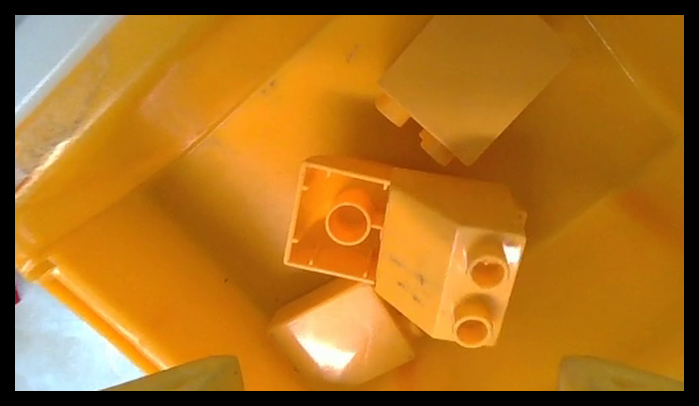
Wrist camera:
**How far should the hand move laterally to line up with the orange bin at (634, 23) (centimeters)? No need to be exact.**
Looks like 6 cm right.

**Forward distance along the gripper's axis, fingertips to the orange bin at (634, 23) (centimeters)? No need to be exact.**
About 7 cm along the axis.

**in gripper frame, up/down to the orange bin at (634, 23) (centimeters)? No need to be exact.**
The orange bin at (634, 23) is 5 cm up.

